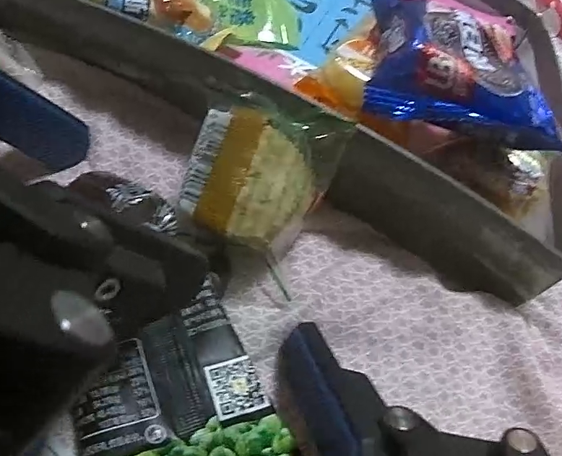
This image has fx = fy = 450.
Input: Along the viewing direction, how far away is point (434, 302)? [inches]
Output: 5.4 inches
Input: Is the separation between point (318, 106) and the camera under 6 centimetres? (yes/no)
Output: no
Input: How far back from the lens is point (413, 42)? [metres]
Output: 0.126 metres
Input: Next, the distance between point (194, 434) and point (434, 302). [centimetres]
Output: 8.7 centimetres
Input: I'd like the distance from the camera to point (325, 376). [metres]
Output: 0.096 metres
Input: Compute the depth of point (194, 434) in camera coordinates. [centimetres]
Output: 8.7 centimetres
